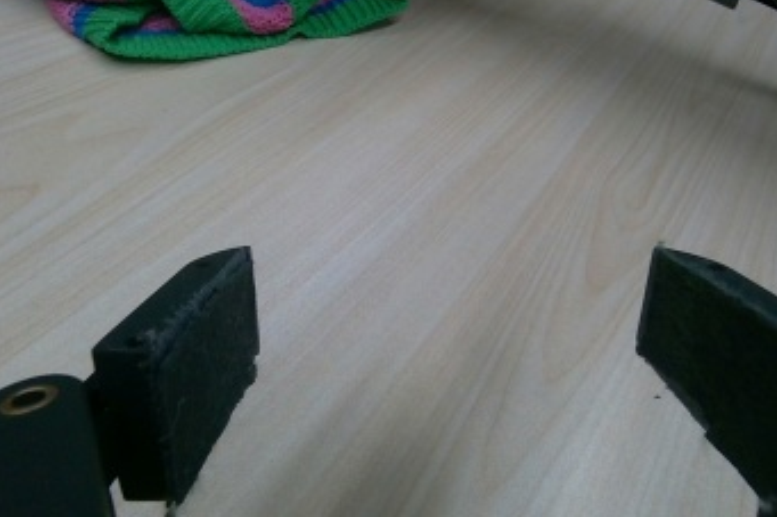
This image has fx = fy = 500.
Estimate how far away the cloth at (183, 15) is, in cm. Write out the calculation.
True size ≈ 15.0 cm
Edges: (55, 15), (390, 15)
Size in pixels = 390 - 55 = 335 px
Depth = focal length * true size / size in pixels = 500 * 15.0 / 335 = 22.4 cm
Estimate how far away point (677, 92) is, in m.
0.276
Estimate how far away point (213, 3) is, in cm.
21.3
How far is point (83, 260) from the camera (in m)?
0.149
